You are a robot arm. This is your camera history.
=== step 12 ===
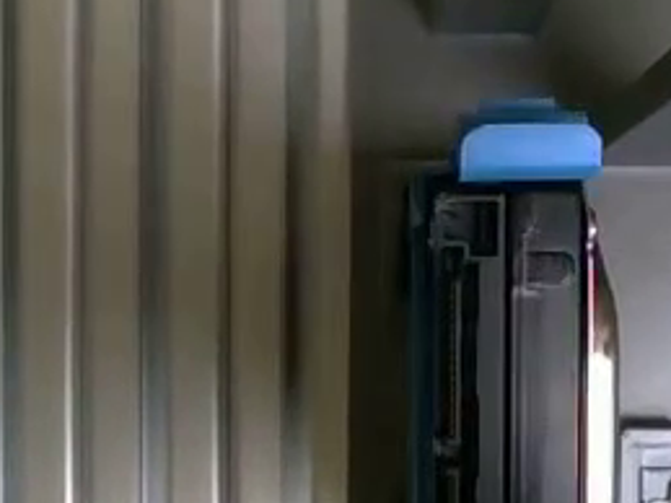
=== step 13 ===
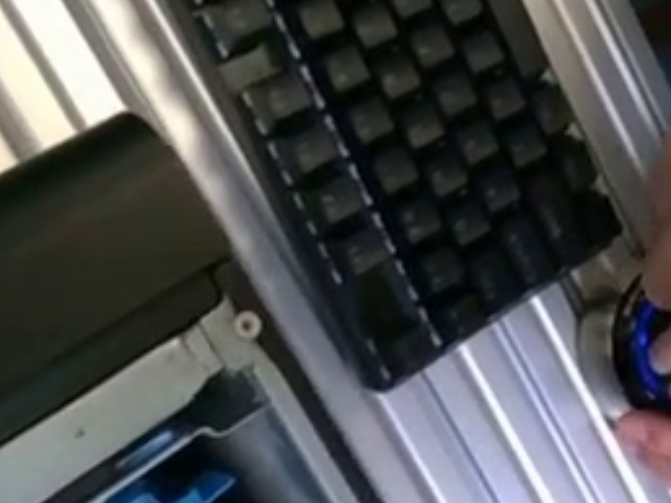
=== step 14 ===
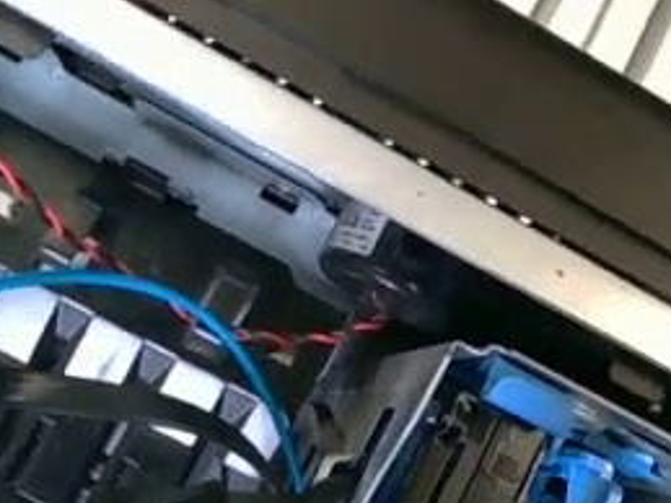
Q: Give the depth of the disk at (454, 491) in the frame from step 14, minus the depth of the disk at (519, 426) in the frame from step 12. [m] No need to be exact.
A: 0.06
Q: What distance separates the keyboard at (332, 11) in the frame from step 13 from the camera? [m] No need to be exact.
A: 0.35
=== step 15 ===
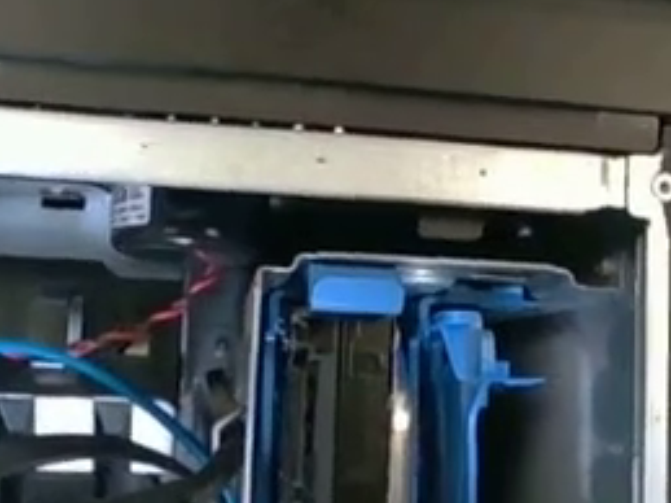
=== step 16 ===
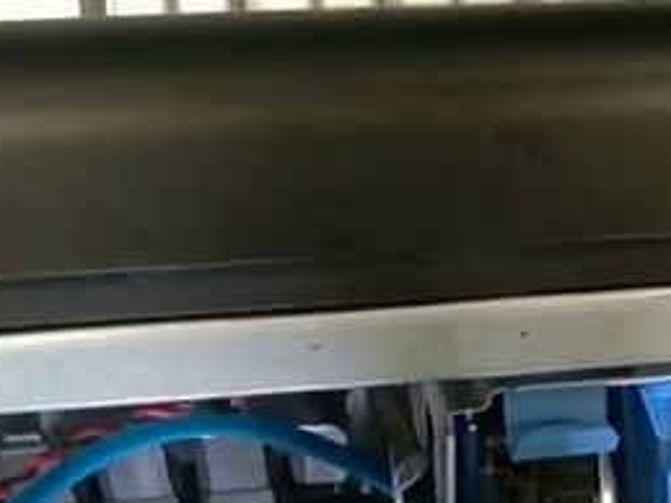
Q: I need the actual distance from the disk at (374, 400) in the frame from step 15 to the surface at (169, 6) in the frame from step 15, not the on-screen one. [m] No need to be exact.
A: 0.08
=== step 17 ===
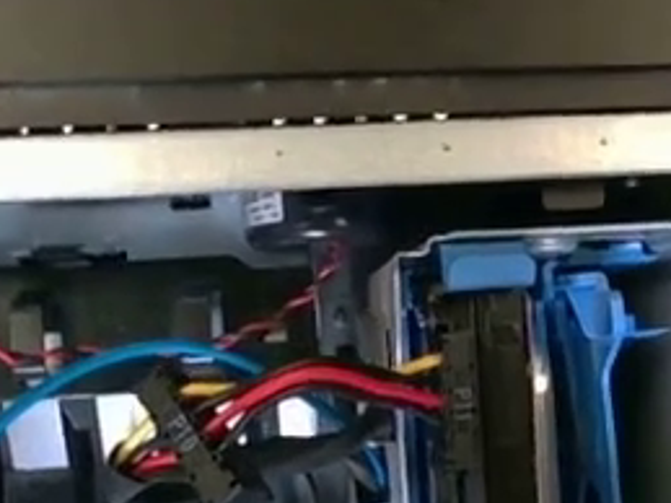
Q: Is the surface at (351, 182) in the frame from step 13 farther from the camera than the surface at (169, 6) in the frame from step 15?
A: yes
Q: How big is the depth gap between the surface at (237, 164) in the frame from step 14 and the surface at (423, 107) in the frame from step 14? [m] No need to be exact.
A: 0.06
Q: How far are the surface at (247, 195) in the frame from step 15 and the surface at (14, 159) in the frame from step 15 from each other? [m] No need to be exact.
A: 0.04
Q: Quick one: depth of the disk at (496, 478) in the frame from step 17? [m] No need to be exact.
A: 0.19
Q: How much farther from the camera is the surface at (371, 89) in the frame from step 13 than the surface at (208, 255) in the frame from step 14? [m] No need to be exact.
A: 0.13
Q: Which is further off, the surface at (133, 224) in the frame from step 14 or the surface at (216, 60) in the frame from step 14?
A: surface at (133, 224) in the frame from step 14
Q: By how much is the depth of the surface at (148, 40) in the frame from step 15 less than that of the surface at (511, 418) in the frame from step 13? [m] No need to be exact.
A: 0.24
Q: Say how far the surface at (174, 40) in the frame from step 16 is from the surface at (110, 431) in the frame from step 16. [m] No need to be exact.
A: 0.09
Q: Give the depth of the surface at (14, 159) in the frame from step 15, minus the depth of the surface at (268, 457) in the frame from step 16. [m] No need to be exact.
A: -0.05
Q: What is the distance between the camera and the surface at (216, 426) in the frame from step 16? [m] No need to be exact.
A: 0.19
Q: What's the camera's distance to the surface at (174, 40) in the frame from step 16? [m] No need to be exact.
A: 0.13
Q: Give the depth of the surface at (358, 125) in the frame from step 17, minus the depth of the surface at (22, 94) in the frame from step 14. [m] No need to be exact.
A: -0.06
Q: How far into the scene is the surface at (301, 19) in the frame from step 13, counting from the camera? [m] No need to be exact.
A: 0.35
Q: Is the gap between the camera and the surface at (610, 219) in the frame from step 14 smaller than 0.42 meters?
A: yes
